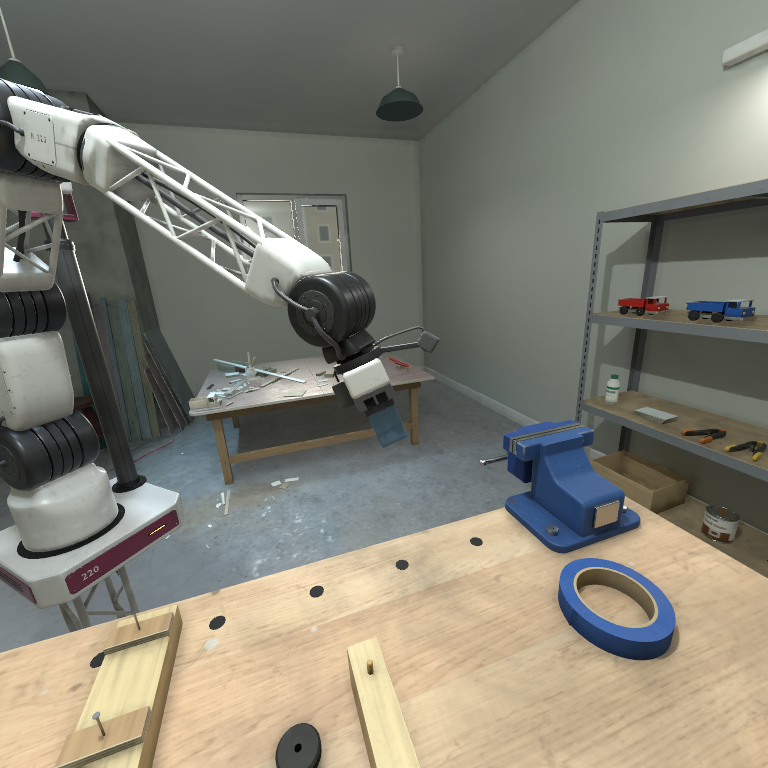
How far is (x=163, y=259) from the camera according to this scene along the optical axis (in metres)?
3.566

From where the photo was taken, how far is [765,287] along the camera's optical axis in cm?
146.8

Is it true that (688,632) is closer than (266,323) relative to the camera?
Yes

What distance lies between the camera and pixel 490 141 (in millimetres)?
2919

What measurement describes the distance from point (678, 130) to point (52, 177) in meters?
2.359

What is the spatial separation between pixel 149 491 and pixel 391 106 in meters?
2.662

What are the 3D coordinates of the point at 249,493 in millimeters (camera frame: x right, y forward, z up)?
(-850, 2279, -692)

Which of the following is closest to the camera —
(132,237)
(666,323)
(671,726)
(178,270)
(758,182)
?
(671,726)

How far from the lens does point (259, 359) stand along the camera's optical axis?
161.58 inches

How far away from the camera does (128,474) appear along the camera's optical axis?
3.557ft

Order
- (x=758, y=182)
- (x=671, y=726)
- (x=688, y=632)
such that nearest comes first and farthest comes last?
(x=671, y=726), (x=688, y=632), (x=758, y=182)

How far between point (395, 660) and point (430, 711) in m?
0.057

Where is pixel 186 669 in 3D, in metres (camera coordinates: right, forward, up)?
(-0.211, 0.384, -0.304)

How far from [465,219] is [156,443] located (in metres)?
3.433

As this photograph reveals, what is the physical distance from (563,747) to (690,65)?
2.467 m

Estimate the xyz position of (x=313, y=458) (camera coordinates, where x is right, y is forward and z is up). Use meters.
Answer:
(-0.524, 2.679, -0.554)

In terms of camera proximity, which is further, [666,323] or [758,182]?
[666,323]

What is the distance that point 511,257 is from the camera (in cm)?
288.0

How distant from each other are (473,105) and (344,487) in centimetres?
327.5

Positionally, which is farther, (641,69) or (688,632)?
(641,69)

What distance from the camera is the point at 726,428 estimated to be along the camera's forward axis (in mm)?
1542

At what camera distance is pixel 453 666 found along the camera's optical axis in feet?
1.222

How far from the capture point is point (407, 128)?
3693mm
